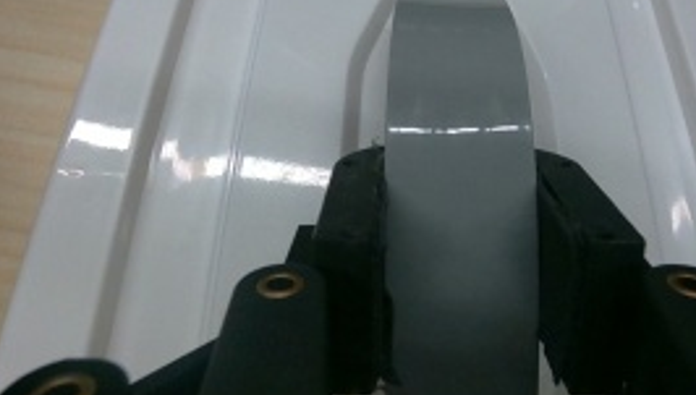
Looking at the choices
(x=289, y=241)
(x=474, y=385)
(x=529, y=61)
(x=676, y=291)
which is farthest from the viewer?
(x=529, y=61)

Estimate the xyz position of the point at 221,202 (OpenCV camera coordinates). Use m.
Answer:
(-0.036, 0.001, 0.169)

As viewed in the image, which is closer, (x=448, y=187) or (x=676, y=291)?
(x=676, y=291)

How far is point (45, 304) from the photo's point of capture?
15.7cm

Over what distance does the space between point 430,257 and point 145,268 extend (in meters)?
0.108

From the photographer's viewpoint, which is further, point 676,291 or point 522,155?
point 522,155

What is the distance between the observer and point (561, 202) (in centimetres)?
8.2

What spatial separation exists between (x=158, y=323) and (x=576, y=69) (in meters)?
0.154

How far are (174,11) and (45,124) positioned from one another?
54mm

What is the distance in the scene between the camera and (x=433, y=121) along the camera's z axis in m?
0.092

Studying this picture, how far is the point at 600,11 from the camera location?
0.197 meters

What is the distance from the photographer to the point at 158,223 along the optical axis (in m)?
0.173

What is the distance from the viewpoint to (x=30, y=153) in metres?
0.184

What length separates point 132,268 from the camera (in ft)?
0.556

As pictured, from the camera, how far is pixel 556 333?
80mm

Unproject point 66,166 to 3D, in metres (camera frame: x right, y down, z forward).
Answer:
(-0.079, -0.009, 0.169)

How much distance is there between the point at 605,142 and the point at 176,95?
0.456 feet

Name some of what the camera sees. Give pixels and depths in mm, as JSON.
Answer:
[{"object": "grey handle strap", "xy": [456, 90], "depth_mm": 94}, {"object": "lid", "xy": [174, 105], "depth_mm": 184}]
